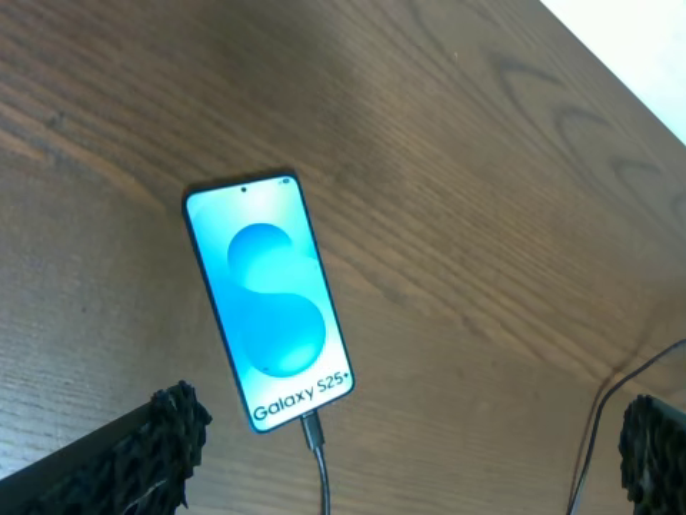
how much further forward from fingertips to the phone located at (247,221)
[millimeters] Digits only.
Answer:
205
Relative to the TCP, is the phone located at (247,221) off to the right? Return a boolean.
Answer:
False
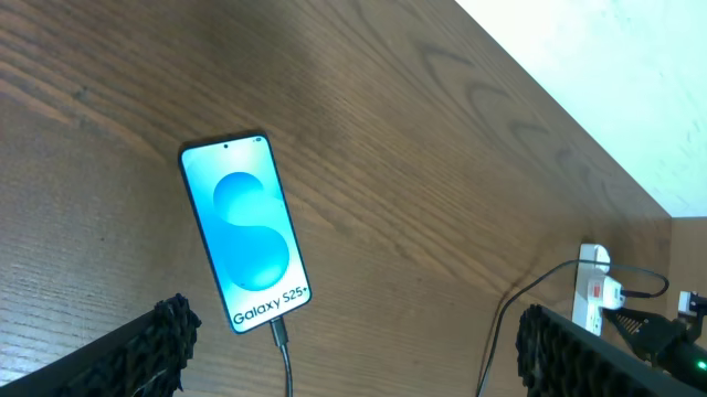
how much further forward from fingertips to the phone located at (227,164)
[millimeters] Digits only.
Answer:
206
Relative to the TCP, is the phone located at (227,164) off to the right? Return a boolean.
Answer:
False
